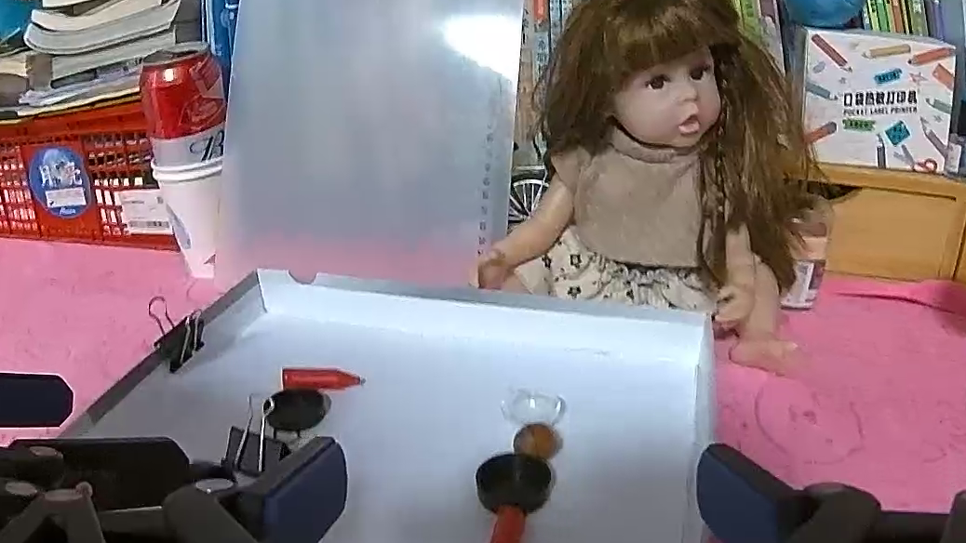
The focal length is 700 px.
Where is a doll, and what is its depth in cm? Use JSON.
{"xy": [673, 128], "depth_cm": 39.1}
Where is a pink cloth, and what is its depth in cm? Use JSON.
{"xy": [879, 405], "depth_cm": 35.9}
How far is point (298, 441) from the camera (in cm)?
33.8
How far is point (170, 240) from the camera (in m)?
0.579
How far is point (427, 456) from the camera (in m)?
0.330
